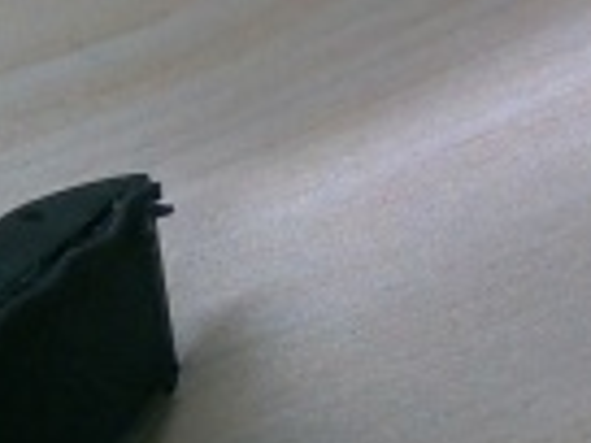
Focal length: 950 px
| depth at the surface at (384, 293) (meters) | 0.104 |
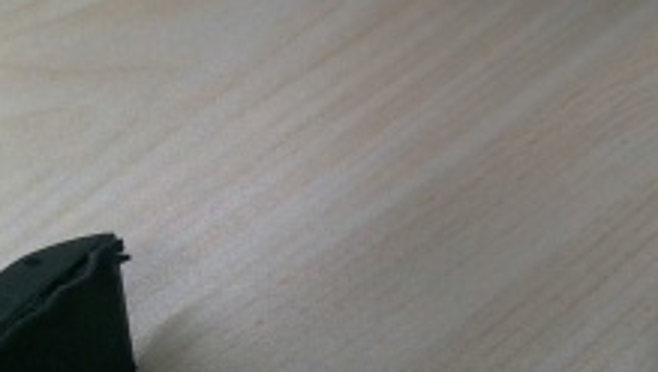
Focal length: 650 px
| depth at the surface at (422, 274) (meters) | 0.102 |
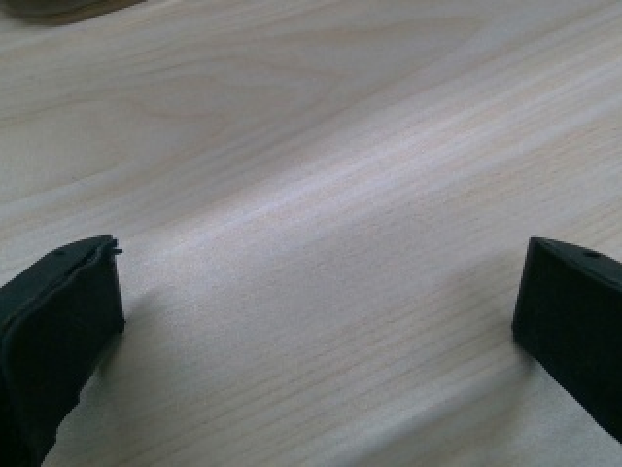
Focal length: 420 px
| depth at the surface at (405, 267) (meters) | 0.107 |
